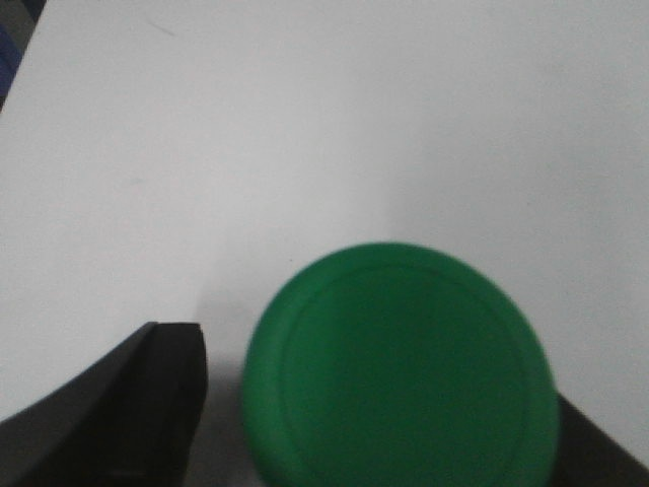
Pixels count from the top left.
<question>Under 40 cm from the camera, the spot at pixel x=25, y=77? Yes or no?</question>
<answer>Yes.</answer>
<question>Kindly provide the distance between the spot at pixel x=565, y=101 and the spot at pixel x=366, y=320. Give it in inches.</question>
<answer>5.2 in.</answer>
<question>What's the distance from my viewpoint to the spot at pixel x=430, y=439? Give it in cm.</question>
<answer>7.4 cm.</answer>
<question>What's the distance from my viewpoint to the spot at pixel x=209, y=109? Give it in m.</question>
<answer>0.171 m.</answer>
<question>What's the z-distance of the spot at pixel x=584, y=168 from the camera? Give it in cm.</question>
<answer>16.1 cm.</answer>
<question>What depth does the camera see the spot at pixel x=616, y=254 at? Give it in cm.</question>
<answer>14.8 cm.</answer>
